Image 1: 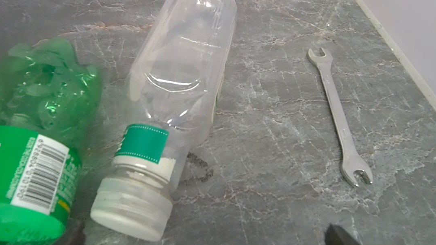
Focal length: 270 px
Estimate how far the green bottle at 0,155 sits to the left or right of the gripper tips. About 89 millimetres to the left, I think.
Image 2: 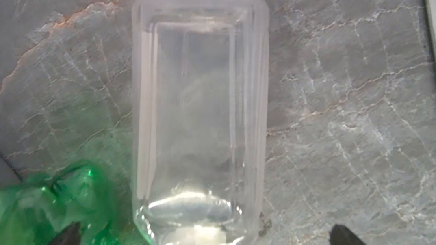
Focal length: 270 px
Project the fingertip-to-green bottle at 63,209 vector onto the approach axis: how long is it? Around 32 millimetres to go.
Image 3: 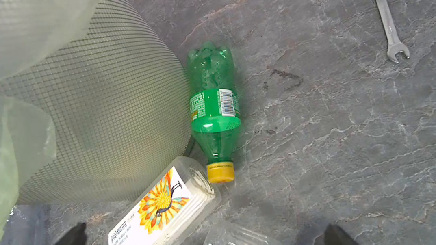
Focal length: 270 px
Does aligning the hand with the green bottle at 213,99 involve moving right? Yep
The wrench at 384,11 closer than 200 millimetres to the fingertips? Nope
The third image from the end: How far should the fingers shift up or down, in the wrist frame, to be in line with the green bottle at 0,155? The green bottle at 0,155 is 8 millimetres up.
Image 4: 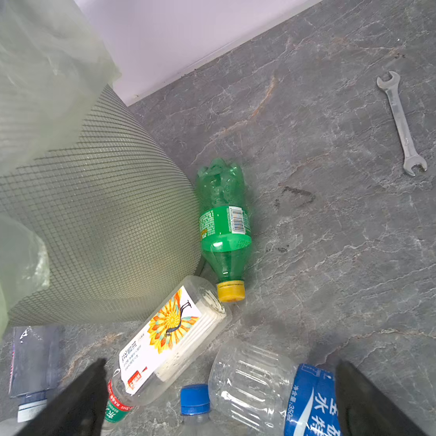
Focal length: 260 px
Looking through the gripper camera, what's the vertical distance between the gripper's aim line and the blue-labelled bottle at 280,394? That's 130 millimetres down, gripper frame.
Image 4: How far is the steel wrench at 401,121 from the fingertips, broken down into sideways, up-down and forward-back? About 214 millimetres to the right, 51 millimetres up and 261 millimetres forward.
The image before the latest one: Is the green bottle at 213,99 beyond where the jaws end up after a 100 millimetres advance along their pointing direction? Yep
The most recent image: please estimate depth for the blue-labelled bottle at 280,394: I'd estimate 221 millimetres.
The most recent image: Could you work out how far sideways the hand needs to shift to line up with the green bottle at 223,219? It's 8 millimetres to the right.
